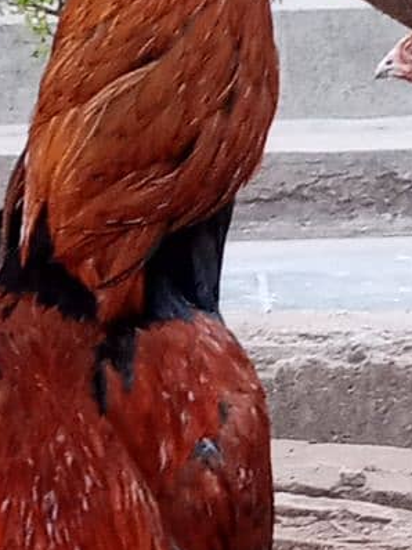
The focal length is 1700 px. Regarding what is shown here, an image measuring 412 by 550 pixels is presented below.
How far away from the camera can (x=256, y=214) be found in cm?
640

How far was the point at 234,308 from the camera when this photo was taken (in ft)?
16.3

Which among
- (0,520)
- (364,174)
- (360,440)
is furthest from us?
(364,174)

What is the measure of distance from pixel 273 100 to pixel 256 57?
0.05 metres

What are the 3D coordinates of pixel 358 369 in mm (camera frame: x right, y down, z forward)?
(341, 211, 3786)

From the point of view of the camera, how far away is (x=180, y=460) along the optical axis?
1405 millimetres

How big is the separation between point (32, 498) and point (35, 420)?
0.21ft

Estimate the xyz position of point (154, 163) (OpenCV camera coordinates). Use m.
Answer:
(-0.04, -0.09, 1.39)

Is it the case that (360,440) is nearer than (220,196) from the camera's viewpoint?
No

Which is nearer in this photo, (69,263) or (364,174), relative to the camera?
(69,263)

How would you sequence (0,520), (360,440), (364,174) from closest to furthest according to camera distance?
(0,520)
(360,440)
(364,174)

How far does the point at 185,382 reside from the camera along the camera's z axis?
1.42 metres

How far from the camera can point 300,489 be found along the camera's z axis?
3488mm

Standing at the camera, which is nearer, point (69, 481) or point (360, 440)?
point (69, 481)

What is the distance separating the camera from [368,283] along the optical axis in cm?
542

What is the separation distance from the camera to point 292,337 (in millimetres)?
3913

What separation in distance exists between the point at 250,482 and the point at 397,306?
3704 millimetres

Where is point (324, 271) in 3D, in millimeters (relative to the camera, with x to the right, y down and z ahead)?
(391, -11, 5631)

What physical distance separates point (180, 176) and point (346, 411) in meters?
2.53

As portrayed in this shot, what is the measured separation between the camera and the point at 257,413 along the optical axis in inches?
57.9

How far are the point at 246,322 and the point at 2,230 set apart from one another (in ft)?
8.61

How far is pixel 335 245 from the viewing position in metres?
6.06
